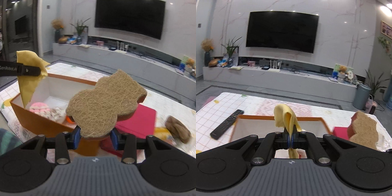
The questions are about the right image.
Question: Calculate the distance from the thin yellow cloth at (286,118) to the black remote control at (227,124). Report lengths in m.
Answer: It's about 0.411 meters.

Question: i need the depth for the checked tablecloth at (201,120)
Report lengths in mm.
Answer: It's 392 millimeters away.

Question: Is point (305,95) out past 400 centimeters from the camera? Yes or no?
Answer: no

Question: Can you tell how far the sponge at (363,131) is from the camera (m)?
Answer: Looks like 0.183 meters.

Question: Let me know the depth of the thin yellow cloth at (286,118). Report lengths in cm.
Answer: I'd say 11.4 centimeters.

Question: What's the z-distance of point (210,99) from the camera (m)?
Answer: About 1.283 meters.

